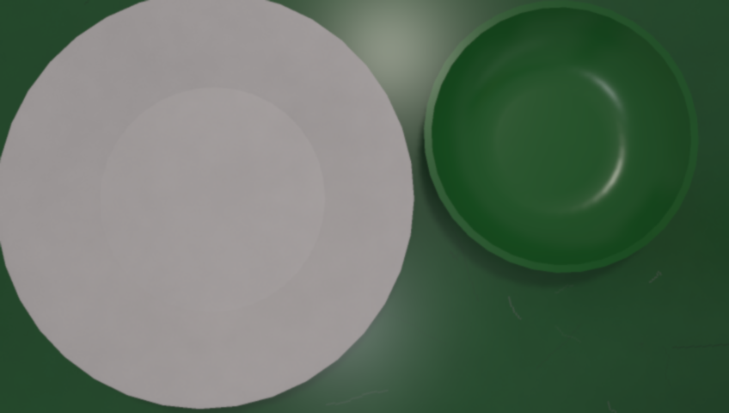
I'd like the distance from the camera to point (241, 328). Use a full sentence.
Point (241, 328) appears at a camera distance of 0.283 m.
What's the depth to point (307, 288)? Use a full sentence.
Along the camera's viewing axis, point (307, 288) is 0.284 m out.
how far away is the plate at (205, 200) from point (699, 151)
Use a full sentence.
The distance from point (699, 151) to the plate at (205, 200) is 0.217 m.
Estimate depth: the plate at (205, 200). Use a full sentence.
In this image, the depth of the plate at (205, 200) is roughly 0.290 m.
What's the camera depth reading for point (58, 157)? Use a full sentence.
Looking through the camera, point (58, 157) is about 0.283 m away.
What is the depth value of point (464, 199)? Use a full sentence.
Point (464, 199) appears at a camera distance of 0.281 m.
